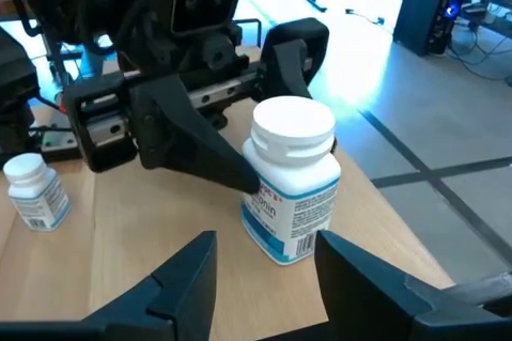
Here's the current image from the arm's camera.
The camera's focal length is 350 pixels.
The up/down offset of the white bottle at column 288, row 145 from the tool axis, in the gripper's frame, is 20 mm up.
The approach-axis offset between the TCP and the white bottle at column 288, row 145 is 55 mm.
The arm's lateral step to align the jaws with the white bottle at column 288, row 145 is 10 mm to the right.
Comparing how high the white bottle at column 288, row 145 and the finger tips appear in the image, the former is higher.
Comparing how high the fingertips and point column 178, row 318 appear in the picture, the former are higher.
